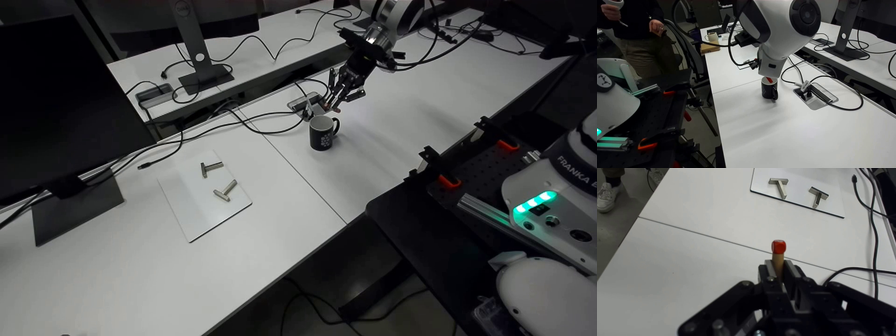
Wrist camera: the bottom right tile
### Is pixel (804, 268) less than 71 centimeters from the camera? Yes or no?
yes

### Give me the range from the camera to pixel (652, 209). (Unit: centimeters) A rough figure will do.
about 37 centimeters

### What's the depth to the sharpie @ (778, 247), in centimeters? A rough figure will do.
about 16 centimeters

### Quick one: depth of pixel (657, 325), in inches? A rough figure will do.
about 11 inches

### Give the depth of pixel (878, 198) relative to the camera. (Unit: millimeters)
about 588 millimeters

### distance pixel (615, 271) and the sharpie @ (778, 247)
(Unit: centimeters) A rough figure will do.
about 31 centimeters

